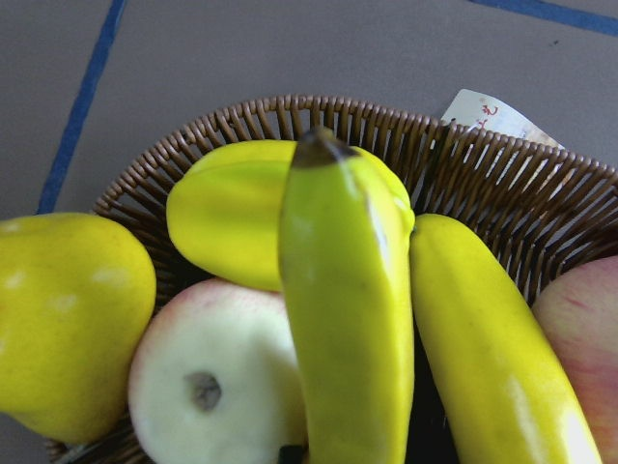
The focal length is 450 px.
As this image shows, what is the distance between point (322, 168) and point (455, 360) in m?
0.106

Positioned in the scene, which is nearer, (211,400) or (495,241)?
(211,400)

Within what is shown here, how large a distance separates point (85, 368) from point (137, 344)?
1.9 centimetres

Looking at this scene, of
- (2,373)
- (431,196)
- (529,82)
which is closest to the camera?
(2,373)

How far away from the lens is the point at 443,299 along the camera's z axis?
16.6 centimetres

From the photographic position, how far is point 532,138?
9.27 inches

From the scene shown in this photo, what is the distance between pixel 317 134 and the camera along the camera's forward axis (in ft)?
0.271

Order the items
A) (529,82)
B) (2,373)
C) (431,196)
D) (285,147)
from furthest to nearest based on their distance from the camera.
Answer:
(529,82) → (431,196) → (285,147) → (2,373)

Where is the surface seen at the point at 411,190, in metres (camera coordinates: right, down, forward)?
(0.050, -0.020, 0.221)

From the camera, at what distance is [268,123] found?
0.208 meters

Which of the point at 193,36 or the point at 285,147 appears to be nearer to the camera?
the point at 285,147

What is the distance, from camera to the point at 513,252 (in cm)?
22.4

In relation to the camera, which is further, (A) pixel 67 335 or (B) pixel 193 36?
(B) pixel 193 36

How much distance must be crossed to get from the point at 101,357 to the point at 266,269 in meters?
0.066

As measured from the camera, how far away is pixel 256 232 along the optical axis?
169 millimetres

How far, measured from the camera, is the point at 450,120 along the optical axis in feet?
0.786

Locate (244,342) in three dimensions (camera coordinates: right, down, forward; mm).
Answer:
(-23, 40, 158)

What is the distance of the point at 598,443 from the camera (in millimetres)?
149

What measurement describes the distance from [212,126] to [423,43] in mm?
130

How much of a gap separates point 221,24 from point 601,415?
258mm

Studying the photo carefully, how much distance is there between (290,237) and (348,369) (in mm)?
27

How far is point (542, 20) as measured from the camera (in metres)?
0.247

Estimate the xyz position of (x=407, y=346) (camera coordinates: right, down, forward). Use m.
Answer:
(0.018, 0.022, 0.083)
